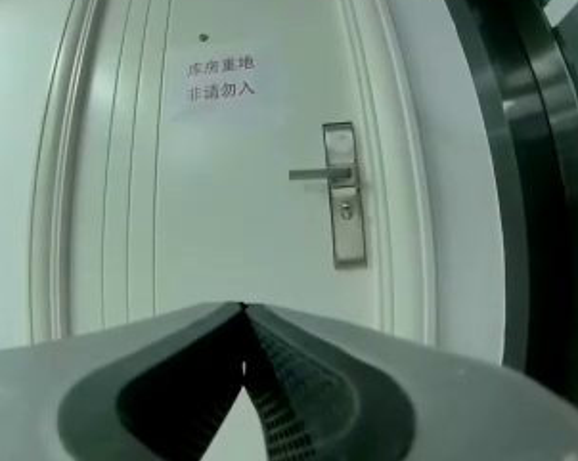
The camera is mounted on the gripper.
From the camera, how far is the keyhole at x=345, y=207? 0.637m.
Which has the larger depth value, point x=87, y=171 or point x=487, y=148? Point x=87, y=171.
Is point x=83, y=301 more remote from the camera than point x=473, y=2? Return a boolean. True
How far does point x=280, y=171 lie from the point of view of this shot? 0.650m.
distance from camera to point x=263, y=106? 0.648m.
